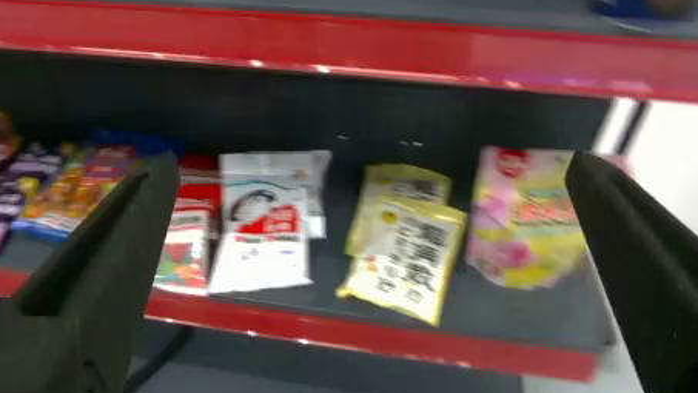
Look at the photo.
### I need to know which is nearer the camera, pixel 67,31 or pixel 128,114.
pixel 67,31

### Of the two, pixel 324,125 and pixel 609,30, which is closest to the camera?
pixel 609,30

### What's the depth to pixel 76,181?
approximately 793 mm

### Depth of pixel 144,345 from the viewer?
approximately 1054 mm

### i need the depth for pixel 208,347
approximately 1062 mm

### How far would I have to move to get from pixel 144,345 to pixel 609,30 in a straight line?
approximately 1025 mm

